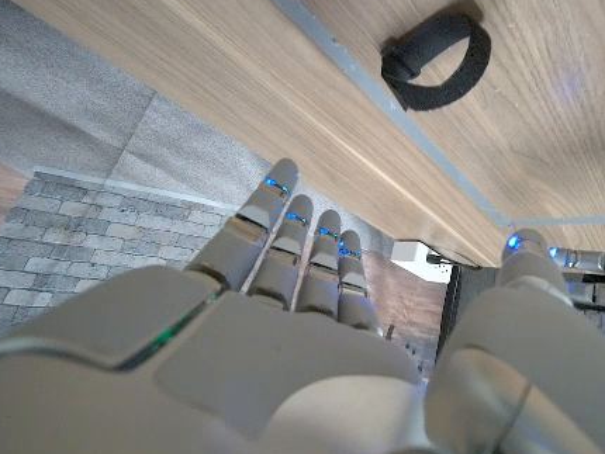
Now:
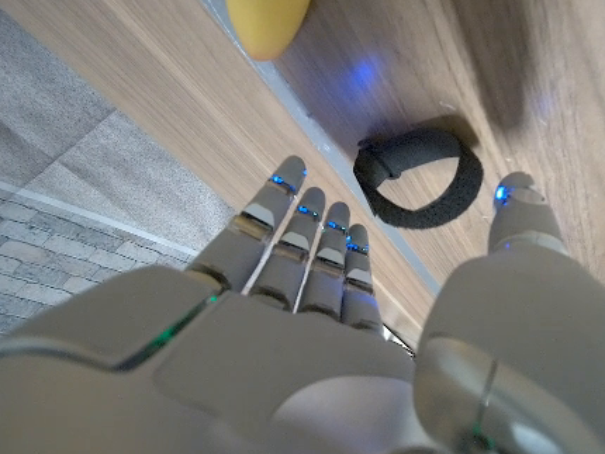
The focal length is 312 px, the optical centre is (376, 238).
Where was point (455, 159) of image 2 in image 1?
[465, 40]
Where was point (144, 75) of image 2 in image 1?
[182, 49]
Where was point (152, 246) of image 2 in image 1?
[214, 210]
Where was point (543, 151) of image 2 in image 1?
[538, 7]
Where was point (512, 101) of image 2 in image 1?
out of view
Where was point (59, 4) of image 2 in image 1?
[104, 3]
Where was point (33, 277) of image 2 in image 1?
[135, 250]
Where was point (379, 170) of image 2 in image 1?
[402, 72]
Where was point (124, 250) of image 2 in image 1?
[193, 218]
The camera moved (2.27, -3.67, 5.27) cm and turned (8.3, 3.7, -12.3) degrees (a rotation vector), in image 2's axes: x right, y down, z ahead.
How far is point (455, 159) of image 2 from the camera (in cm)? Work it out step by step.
Same point in image 1: (465, 40)
Lens distortion: small, but non-square pixels can throw off triangulation
Estimated depth ≈ 18.1 cm
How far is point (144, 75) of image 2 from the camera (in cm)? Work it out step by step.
Same point in image 1: (182, 49)
Lens distortion: small, but non-square pixels can throw off triangulation
Estimated depth ≈ 26.2 cm
